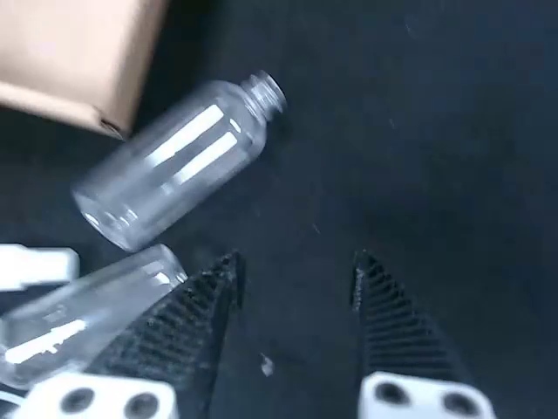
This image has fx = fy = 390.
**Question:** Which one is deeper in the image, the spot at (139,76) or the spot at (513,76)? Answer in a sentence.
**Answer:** The spot at (513,76) is further.

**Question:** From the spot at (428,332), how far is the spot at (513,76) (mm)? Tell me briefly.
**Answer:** About 214 mm.

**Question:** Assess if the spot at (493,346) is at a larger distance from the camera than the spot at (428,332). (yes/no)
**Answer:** yes

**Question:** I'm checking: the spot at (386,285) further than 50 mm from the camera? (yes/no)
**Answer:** yes

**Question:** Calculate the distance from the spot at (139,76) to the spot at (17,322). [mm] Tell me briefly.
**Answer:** Straight line: 140 mm.

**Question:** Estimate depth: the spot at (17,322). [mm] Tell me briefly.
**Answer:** 201 mm.

